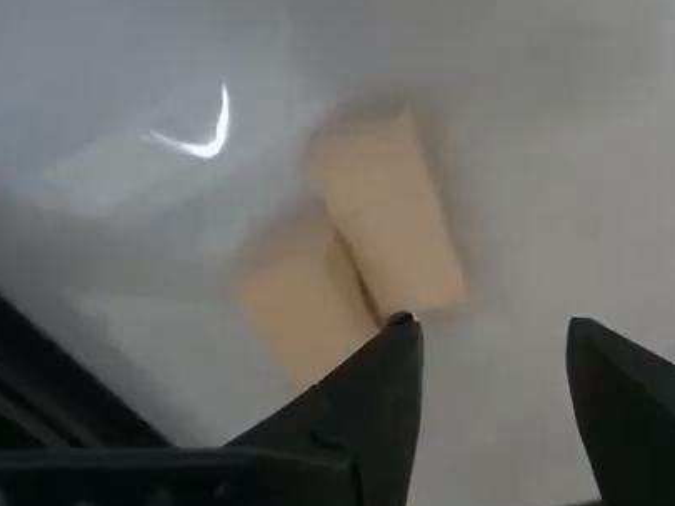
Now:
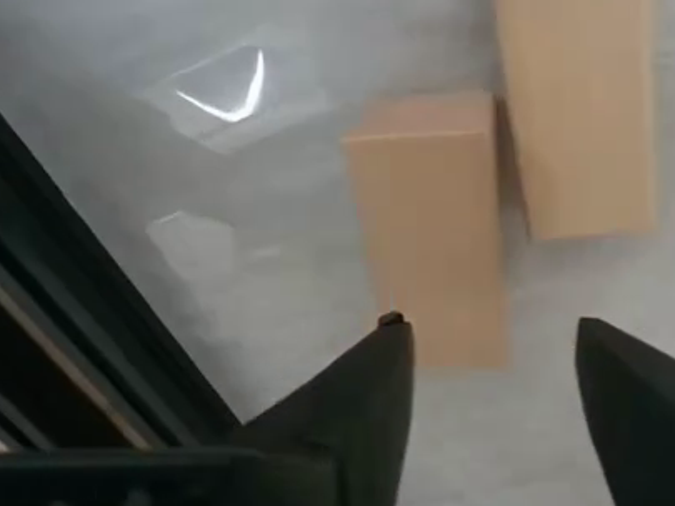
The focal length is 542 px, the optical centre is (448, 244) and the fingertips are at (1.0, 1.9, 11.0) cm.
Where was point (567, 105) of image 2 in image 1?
[382, 225]
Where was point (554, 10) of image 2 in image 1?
[357, 165]
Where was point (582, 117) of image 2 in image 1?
[394, 232]
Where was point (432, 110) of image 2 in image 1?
[286, 242]
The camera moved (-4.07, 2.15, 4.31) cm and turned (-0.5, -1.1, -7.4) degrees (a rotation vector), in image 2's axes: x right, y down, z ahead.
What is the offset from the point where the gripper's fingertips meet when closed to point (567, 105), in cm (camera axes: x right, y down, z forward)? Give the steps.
In image 1: (382, 225)
Lens distortion: small
Corrected for the turn = (382, 225) rotated by (0.5, 1.1, 7.4) degrees = (396, 213)
Shift in x = 396 − 567 = -171 px
Pixels from centre = 396 − 448 = -52 px
Depth = (focal length × move right − pixels from centre × move ahead) ÷ shift = (542 × (-4.07) − (-52) × 4.31) ÷ (-171) = (-2205.94 − (-224.12)) ÷ (-171) = -1981.82 ÷ (-171) = 11.6 cm
Right of the camera = (x − centre x) × depth ÷ focal length = (567 − 448) × 11.6 ÷ 542 = 2.5 cm
Down from the camera = (y − centre y) × depth ÷ focal length = (105 − 244) × 11.6 ÷ 542 = -3.0 cm
From the fingertips = (right, down, depth) − fingertips = (2.5, -3.0, 11.6) − (1.0, 1.9, 11.0) = (1.5, -4.9, 0.6) cm
Between the fingers? no
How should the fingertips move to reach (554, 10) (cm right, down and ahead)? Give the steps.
In image 1: (357, 165)
Lens distortion: small
Corrected for the turn = (357, 165) rotated by (0.5, 1.1, 7.4) degrees = (379, 150)
Shift in x = 379 − 554 = -175 px
Pixels from centre = 379 − 448 = -69 px
Depth = (focal length × move right − pixels from centre × move ahead) ÷ shift = (542 × (-4.07) − (-69) × 4.31) ÷ (-175) = (-2205.94 − (-297.39)) ÷ (-175) = -1908.55 ÷ (-175) = 10.9 cm
Right of the camera = (x − centre x) × depth ÷ focal length = (554 − 448) × 10.9 ÷ 542 = 2.1 cm
Down from the camera = (y − centre y) × depth ÷ focal length = (10 − 244) × 10.9 ÷ 542 = -4.7 cm
From the fingertips = (right, down, depth) − fingertips = (2.1, -4.7, 10.9) − (1.0, 1.9, 11.0) = (1.1, -6.6, -0.1) cm
Between the fingers? no
